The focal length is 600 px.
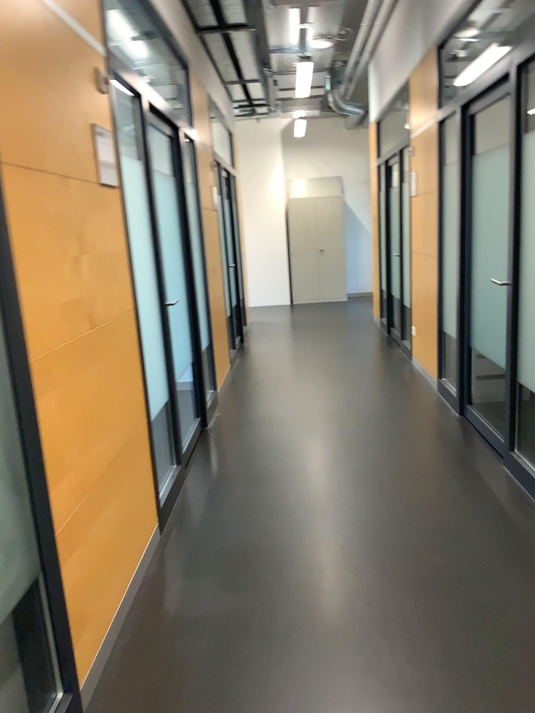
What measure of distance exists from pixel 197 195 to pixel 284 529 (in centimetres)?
271

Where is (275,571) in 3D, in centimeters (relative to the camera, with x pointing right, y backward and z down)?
(3, -244, 89)

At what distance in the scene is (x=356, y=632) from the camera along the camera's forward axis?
80.4 inches

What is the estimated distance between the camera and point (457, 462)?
3.41 m

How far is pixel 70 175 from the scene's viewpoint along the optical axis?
1.92m

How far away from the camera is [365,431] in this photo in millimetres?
4023

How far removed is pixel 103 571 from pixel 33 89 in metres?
1.54

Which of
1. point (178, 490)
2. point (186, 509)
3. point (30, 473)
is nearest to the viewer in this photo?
point (30, 473)

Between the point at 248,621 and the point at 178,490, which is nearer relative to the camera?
the point at 248,621

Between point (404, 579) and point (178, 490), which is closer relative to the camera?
point (404, 579)

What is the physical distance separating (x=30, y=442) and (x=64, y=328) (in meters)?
0.40

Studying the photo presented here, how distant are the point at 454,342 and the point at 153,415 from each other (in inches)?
105

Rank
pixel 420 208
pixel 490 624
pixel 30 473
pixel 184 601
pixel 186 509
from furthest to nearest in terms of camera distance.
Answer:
pixel 420 208 → pixel 186 509 → pixel 184 601 → pixel 490 624 → pixel 30 473

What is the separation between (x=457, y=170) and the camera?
4.23 meters

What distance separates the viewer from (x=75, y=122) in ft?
6.56

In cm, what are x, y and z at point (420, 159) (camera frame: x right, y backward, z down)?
(122, -478, -157)

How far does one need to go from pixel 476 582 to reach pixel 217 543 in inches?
43.7

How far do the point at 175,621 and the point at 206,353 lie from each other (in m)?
2.48

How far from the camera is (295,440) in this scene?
3.95 m

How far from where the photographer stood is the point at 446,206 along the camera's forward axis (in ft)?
14.6

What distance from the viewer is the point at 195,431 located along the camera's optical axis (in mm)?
4098

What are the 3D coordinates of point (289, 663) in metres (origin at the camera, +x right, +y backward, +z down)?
(0.07, -1.92, 0.99)

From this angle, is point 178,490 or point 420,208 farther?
point 420,208
